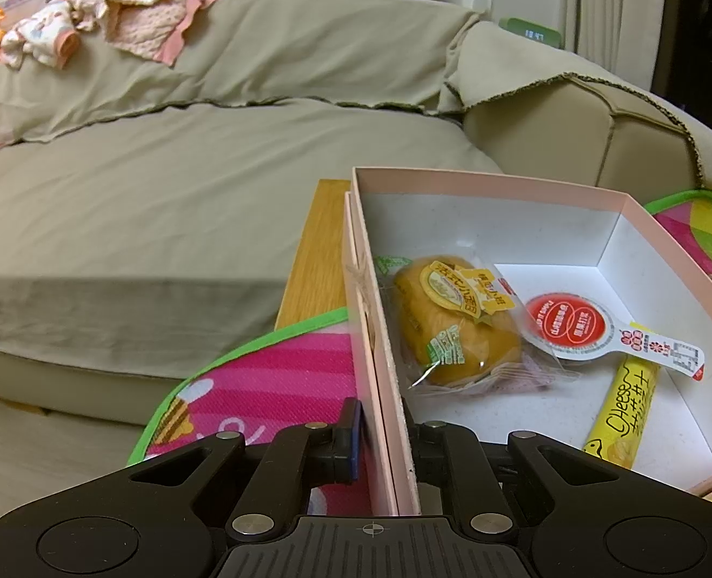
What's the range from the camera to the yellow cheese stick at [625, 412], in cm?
15.3 centimeters
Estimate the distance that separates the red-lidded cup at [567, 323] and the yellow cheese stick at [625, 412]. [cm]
5.9 centimeters
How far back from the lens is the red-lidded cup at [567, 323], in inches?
7.6 inches
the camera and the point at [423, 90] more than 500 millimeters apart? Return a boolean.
True
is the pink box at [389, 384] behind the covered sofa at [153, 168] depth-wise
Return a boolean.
False
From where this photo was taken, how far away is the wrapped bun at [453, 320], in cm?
17.3 centimeters
